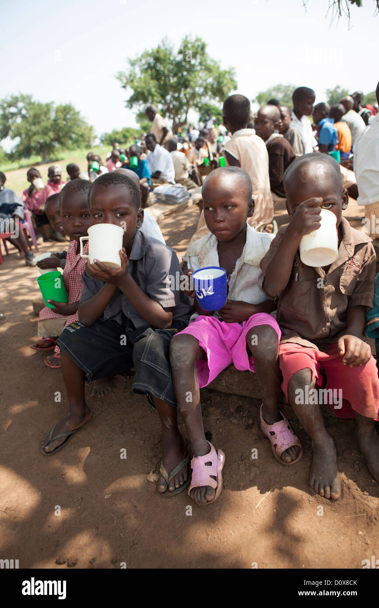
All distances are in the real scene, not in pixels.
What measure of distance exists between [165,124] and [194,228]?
535 cm

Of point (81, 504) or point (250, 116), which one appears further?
point (250, 116)

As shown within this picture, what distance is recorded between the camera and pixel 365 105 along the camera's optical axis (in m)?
10.4

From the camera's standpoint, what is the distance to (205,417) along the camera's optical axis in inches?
84.9

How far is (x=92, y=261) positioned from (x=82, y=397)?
2.98 ft

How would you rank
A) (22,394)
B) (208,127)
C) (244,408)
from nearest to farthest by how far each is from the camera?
(244,408)
(22,394)
(208,127)

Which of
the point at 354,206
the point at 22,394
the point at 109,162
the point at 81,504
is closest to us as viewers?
the point at 81,504

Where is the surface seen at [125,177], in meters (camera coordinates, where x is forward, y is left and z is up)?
(2.09, 0.37, 0.72)

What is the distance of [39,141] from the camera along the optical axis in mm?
41781

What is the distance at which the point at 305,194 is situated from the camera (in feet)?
5.58

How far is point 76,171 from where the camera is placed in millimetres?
7176

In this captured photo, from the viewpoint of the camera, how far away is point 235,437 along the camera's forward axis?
2002 mm

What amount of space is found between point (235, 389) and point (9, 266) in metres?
4.99

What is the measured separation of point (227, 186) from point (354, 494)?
1.63 metres

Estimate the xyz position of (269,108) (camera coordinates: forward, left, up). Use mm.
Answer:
(4473, -979, 2383)

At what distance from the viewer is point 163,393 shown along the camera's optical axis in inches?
70.1

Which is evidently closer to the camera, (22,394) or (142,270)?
(142,270)

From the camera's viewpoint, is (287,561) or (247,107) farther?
(247,107)

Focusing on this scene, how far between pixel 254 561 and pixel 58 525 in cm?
91

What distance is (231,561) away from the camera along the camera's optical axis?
57.7 inches

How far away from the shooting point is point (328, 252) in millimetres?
1575

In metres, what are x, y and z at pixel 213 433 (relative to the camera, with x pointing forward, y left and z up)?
(2.05, -0.13, -0.72)

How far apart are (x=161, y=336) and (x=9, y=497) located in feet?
3.73
